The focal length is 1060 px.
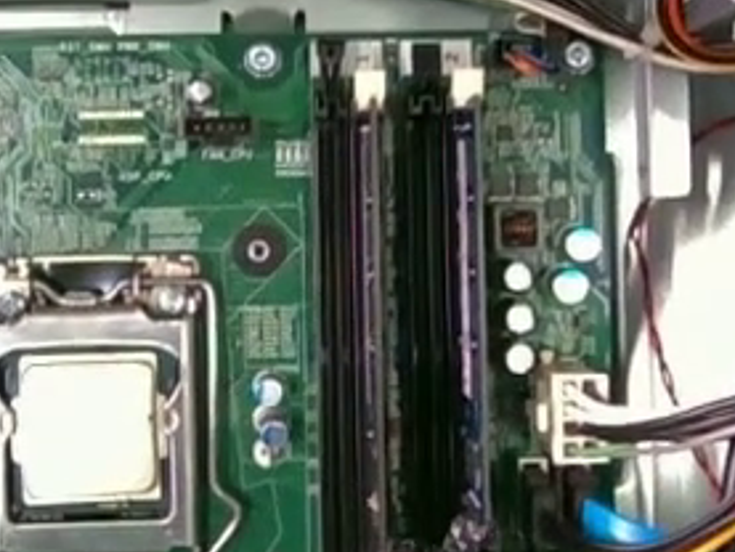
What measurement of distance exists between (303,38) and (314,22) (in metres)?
0.011

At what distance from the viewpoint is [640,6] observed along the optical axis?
244 millimetres

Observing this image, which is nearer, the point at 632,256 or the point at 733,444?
the point at 733,444

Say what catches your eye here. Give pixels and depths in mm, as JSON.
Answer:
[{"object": "CPU socket", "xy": [88, 425], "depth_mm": 235}, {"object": "green motherboard", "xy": [147, 120], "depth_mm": 237}]

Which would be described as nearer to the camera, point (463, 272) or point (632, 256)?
point (463, 272)

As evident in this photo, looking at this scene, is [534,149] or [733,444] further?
[534,149]

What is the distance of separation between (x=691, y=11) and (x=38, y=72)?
0.143 meters

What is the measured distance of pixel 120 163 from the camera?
237 mm

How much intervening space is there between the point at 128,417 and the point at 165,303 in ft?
0.086

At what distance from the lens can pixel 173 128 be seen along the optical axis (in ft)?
0.778

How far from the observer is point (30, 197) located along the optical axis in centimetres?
23.7

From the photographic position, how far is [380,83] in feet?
0.749

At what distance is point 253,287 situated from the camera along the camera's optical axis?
9.44 inches

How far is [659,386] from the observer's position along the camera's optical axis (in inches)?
10.14

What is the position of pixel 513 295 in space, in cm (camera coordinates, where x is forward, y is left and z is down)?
(23.8, -3.3, 0.4)

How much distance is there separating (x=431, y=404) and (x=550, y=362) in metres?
0.028

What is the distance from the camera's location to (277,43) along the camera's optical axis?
0.776 ft

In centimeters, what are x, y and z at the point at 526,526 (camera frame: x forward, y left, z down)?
(24.5, -3.6, 5.7)
